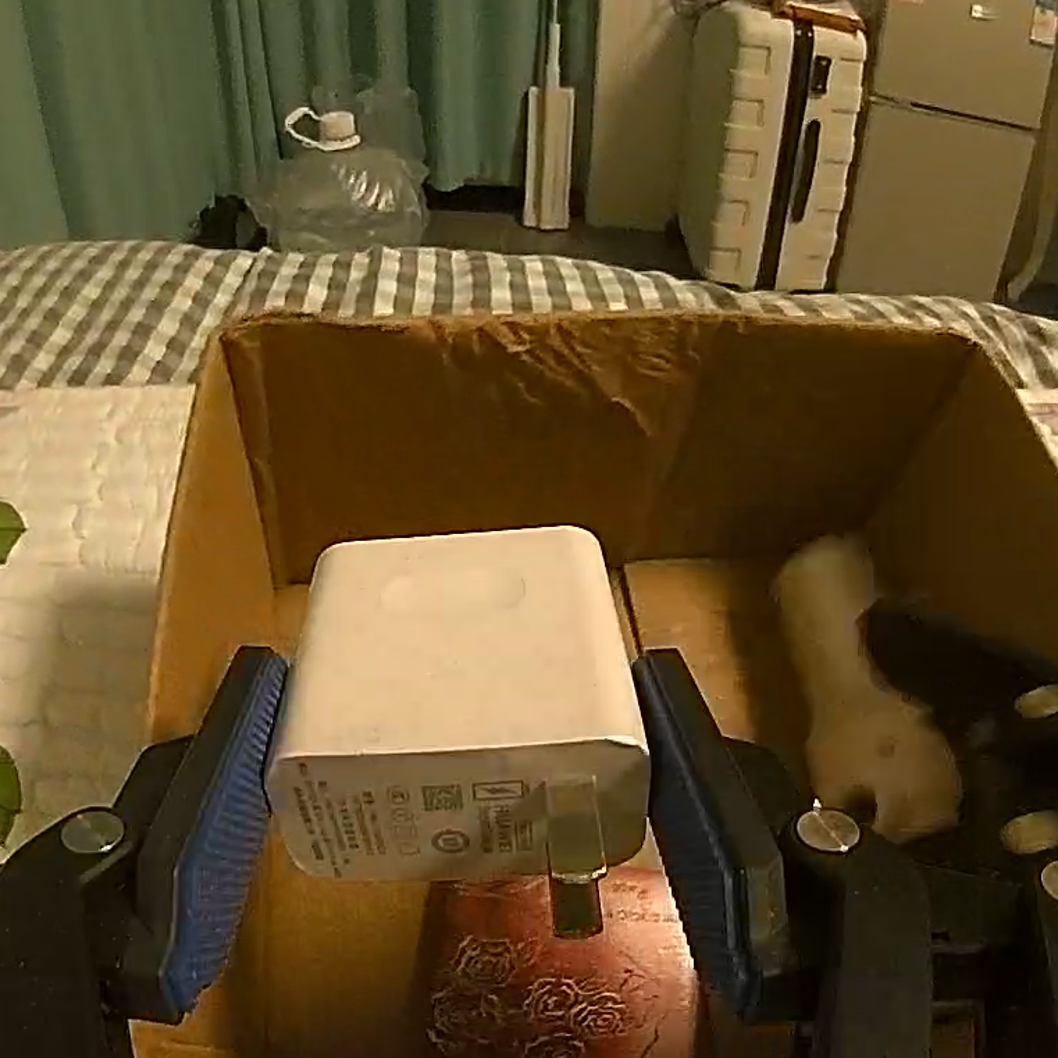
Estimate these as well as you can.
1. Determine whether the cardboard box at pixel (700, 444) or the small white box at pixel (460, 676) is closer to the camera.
That would be the small white box.
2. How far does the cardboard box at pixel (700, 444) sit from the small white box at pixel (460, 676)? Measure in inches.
Best guess: 6.2 in.
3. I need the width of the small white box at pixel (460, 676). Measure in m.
I'd estimate 0.045 m.
